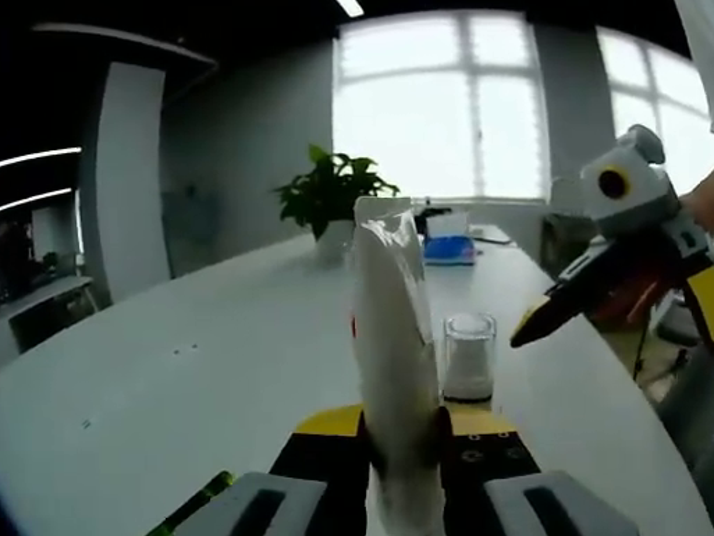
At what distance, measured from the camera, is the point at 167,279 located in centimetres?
245.2

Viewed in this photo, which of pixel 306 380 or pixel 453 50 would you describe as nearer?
pixel 306 380

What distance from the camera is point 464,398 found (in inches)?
5.42

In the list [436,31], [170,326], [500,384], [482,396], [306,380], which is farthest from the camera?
[436,31]

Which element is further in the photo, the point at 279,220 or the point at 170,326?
the point at 279,220

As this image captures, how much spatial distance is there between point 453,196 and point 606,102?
1558 millimetres

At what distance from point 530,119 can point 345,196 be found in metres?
1.805

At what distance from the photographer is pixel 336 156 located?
3.108ft

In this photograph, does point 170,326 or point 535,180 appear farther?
point 535,180

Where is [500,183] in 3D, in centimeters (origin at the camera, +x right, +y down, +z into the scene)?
(105.0, -65.0, 195.4)

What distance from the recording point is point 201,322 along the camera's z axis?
19.97 inches

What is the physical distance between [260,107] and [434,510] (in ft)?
9.455

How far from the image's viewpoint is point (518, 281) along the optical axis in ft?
1.868

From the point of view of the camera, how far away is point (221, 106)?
2.429 meters

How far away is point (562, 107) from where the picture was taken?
5.089 feet

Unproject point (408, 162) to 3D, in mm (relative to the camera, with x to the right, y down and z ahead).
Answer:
(377, -812, 2134)

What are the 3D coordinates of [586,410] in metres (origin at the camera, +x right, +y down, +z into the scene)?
(0.208, 0.131, 0.186)

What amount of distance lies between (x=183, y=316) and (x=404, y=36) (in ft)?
8.231

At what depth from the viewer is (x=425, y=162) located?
6.879 feet

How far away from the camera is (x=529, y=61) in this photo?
1.585m

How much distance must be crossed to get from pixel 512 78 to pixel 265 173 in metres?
2.196

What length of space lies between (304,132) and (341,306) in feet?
7.077

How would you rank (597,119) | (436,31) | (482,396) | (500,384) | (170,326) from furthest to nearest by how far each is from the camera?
(436,31), (597,119), (170,326), (500,384), (482,396)
